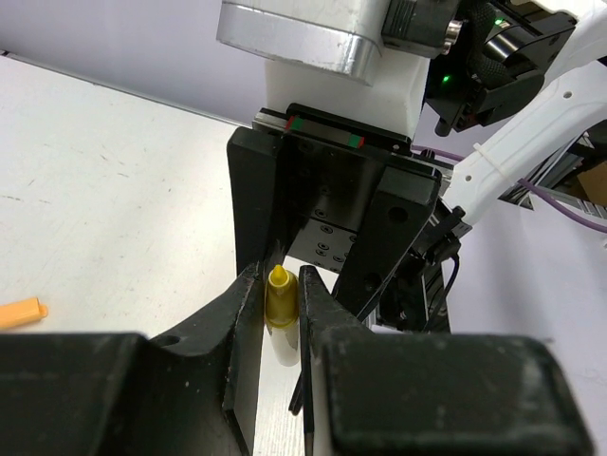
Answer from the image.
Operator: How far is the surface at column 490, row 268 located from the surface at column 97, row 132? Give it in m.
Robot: Between the surface at column 490, row 268 and the surface at column 97, row 132, the distance is 0.667 meters.
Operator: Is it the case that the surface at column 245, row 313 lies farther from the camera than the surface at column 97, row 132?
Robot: Nope.
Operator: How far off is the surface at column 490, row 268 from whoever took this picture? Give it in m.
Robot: From the viewpoint of this photo, the surface at column 490, row 268 is 0.615 meters away.
